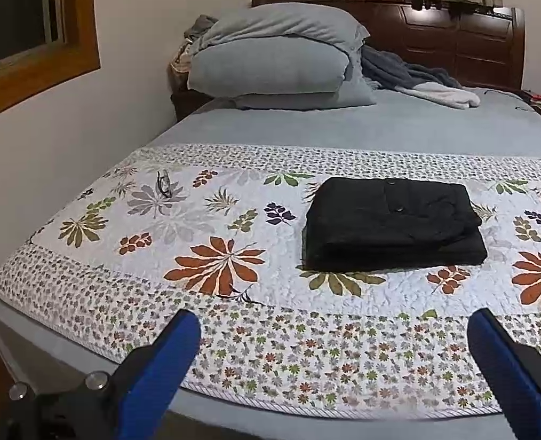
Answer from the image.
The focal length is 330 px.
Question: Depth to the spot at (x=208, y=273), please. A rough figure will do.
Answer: Roughly 56 cm.

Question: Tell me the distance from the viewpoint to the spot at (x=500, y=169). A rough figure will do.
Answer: It's about 78 cm away.

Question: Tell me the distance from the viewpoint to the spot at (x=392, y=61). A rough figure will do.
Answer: 148 cm.

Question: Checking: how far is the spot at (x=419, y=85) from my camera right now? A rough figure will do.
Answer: Roughly 142 cm from the viewpoint.

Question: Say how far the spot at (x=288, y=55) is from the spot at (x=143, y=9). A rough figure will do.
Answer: It's about 111 cm.

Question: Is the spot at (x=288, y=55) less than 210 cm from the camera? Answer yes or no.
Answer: Yes

